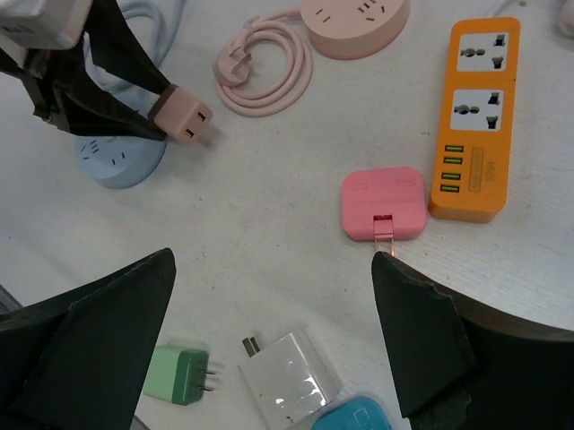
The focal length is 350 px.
> If the arm picks up objects in order from the left of the image to the right, which does it grab first, the white adapter located at (291,384) or the green plug?
The green plug.
> Measured horizontally, which is nearer the right border of the photo: the white adapter located at (291,384) or the pink adapter located at (383,206)?
The pink adapter.
> If a divider were set up midway between the green plug and the pink adapter located at (383,206), which compartment would the green plug end up in, from the camera's view: left or right?
Left.
